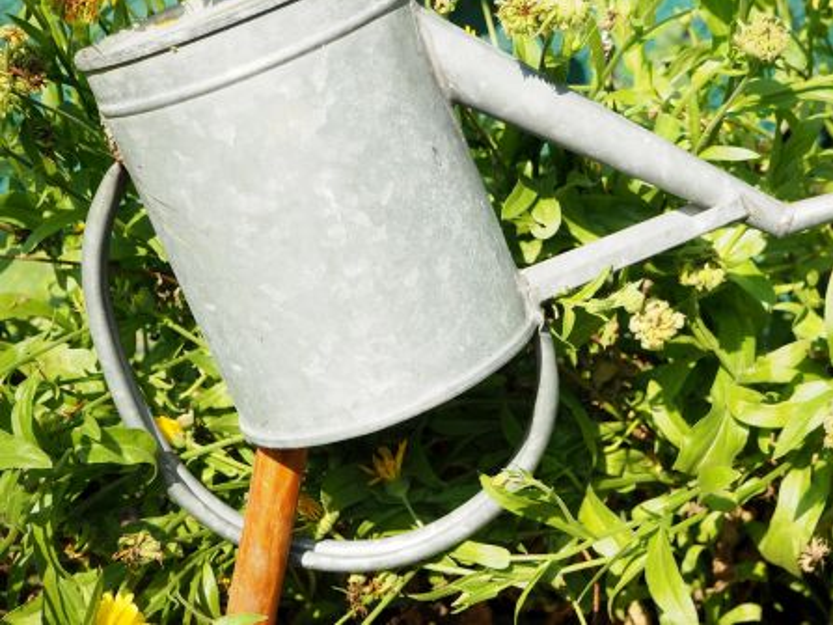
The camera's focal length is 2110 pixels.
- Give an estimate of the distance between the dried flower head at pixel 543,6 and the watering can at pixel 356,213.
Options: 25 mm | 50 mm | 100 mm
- 100 mm
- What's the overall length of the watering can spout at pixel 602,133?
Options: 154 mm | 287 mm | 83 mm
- 154 mm
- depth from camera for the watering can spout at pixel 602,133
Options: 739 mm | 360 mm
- 739 mm
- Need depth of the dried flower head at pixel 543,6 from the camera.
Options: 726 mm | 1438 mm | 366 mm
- 726 mm
